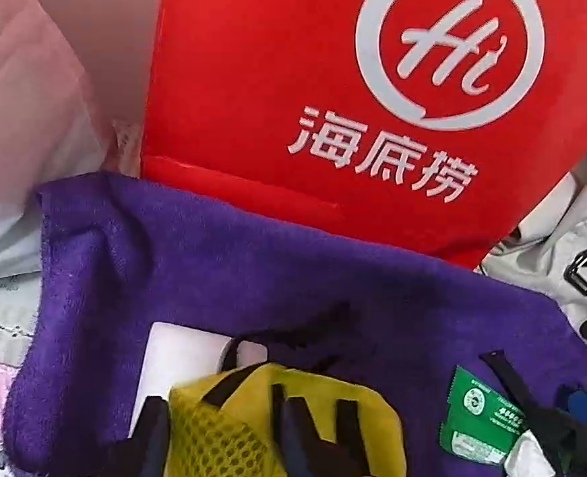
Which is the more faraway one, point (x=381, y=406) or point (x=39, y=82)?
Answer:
point (x=381, y=406)
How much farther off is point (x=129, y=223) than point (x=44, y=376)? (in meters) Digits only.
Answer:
0.056
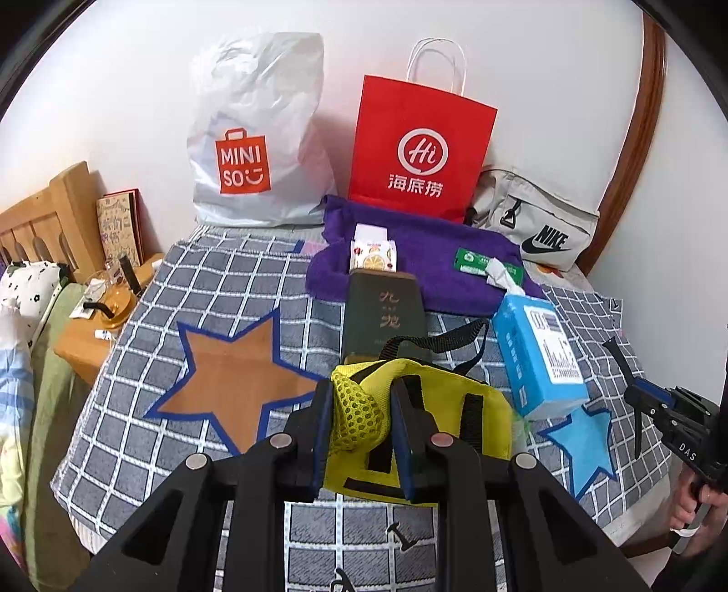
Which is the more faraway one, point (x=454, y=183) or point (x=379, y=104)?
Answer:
point (x=454, y=183)
